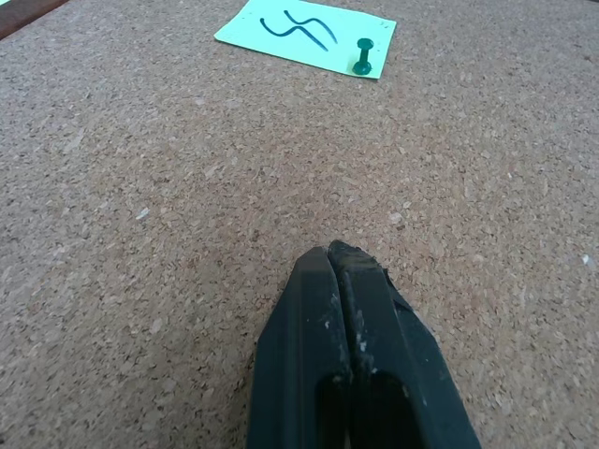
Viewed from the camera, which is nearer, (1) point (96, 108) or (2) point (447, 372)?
(2) point (447, 372)

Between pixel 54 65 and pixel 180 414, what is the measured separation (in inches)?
5.84

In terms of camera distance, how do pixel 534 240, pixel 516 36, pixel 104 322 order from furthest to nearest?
pixel 516 36 → pixel 534 240 → pixel 104 322

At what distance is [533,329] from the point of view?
98 millimetres

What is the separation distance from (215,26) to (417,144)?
112 millimetres

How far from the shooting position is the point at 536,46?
0.588ft

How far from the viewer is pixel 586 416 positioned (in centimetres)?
8.6

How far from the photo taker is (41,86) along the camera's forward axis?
0.466ft

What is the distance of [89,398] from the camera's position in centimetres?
8.3

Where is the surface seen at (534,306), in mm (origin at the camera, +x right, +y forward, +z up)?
(66, 102, -22)

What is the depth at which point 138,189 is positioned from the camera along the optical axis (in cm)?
11.7

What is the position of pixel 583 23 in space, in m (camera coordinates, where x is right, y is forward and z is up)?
(0.151, 0.193, 0.109)

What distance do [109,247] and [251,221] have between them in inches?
1.63

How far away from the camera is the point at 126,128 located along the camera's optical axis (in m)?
0.132

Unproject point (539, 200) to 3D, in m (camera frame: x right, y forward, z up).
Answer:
(0.082, 0.124, 0.009)

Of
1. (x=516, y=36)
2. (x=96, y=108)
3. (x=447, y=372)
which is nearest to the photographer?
(x=447, y=372)

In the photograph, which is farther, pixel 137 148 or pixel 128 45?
pixel 128 45

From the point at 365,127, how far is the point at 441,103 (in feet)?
0.123

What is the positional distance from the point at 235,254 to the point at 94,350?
0.138 feet

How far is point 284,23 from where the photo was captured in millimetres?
176

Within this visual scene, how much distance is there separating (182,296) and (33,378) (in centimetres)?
3.8

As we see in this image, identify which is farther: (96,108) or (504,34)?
(504,34)

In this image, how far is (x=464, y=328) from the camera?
3.82 inches
